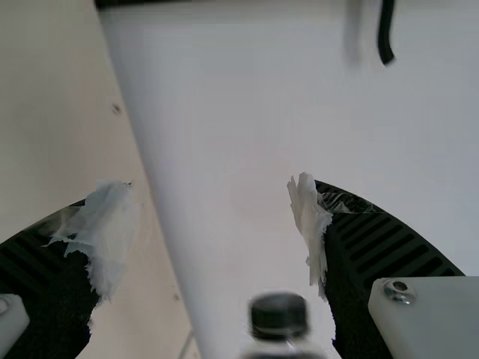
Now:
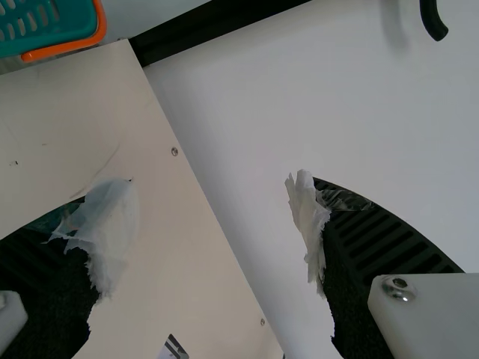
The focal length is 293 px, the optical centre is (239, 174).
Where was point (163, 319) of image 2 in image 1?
hidden
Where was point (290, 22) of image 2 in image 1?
out of view
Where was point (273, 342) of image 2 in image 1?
[183, 317]
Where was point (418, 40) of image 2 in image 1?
[369, 60]
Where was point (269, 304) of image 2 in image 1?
[185, 281]
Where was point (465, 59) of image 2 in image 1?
[402, 88]
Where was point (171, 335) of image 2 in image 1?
hidden
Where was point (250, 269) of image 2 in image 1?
[173, 244]
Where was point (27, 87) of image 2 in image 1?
out of view
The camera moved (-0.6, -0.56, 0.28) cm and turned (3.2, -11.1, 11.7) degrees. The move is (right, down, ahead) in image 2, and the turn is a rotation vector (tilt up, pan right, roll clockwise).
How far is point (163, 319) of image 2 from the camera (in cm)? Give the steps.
Same point in image 1: hidden, so can't triangulate
Estimated depth ≈ 37.2 cm
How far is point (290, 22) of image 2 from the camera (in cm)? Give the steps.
Same point in image 1: out of view, so can't triangulate
Estimated depth ≈ 33.1 cm
